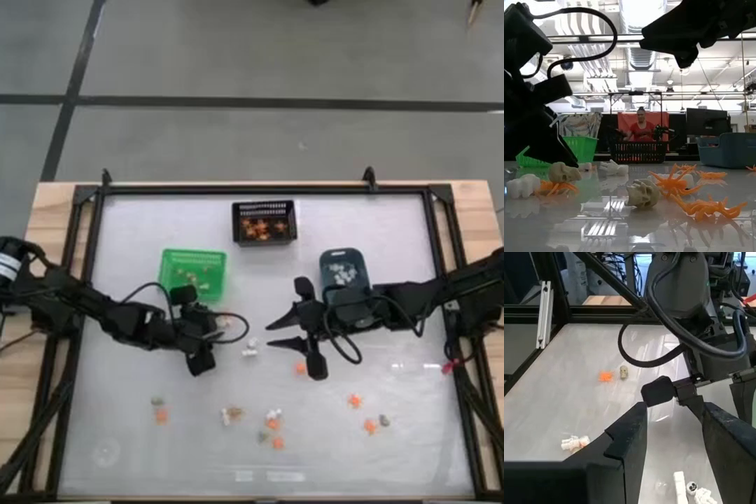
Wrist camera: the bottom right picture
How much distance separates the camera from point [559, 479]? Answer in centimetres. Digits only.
3.6
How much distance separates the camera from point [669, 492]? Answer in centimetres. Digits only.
24.8
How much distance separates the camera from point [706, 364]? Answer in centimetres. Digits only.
22.8
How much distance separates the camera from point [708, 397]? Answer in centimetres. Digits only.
34.6
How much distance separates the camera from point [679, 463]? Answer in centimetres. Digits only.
27.2
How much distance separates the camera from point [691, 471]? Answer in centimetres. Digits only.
26.2
